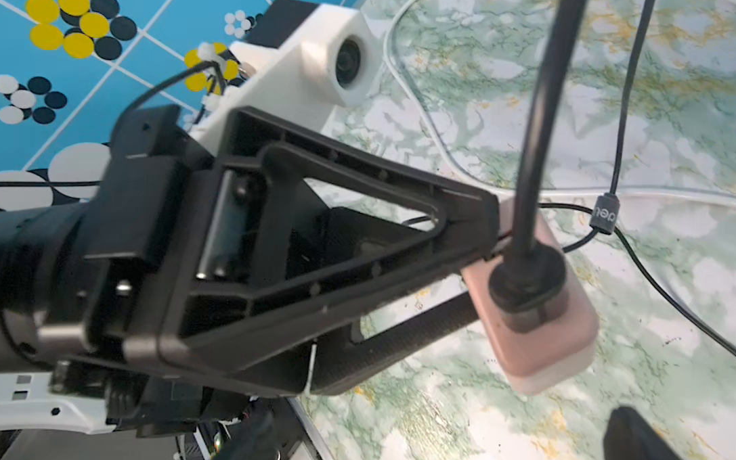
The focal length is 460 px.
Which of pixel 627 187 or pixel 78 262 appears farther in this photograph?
pixel 627 187

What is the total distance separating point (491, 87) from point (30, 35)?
1.689 ft

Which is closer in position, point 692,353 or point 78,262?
point 78,262

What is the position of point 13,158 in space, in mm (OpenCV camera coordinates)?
(-415, -84, 596)

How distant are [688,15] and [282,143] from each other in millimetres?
451

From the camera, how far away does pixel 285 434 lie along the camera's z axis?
50.5 centimetres

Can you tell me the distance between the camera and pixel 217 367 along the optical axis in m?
0.118

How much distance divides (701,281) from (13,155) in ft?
2.421

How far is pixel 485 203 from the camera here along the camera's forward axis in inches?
4.61

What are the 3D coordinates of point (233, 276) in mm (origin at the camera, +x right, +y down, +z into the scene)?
(-32, 10, 120)

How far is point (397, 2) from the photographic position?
23.89 inches

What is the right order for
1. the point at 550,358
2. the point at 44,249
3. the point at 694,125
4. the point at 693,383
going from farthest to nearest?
the point at 694,125 → the point at 693,383 → the point at 44,249 → the point at 550,358

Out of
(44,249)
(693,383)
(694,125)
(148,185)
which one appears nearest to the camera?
(148,185)

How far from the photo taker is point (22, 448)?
0.758 meters

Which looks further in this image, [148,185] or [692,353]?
[692,353]

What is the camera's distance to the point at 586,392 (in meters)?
0.360

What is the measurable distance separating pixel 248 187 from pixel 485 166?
37.4 cm

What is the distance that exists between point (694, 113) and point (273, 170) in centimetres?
39.9

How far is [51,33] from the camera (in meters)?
0.544

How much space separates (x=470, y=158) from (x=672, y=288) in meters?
0.220

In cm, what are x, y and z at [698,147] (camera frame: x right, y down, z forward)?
(28.6, -6.6, 35.3)

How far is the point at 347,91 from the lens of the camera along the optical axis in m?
0.191

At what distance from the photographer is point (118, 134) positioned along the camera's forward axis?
0.142 metres
